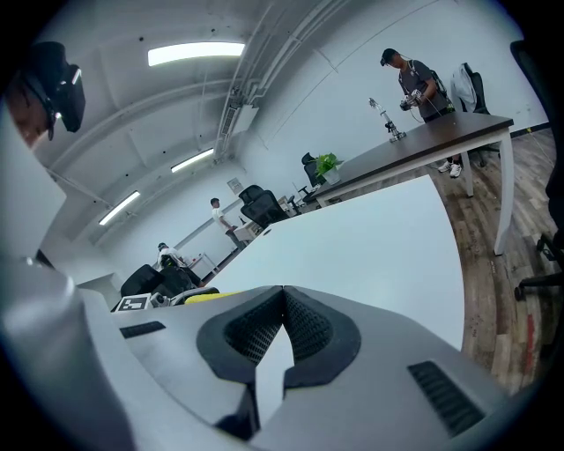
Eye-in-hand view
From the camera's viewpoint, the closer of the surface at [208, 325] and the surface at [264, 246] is the surface at [208, 325].
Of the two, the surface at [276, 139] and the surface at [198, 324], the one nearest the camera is the surface at [198, 324].
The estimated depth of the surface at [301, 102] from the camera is 2.1 m.
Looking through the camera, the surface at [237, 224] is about 4.6 m away.
